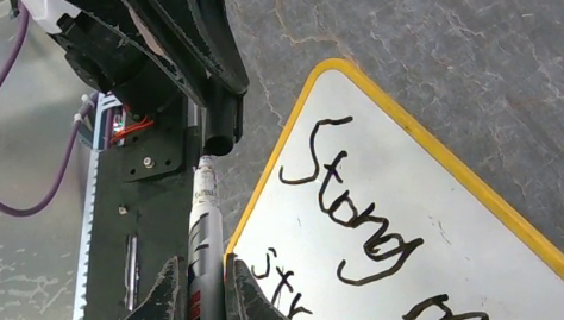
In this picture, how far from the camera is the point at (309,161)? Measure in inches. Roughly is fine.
around 12 in

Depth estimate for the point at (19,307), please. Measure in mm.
around 471 mm

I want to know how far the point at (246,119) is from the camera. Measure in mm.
around 501 mm

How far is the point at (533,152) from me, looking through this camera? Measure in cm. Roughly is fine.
around 40 cm

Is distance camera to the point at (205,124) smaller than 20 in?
yes

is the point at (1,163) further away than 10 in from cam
yes

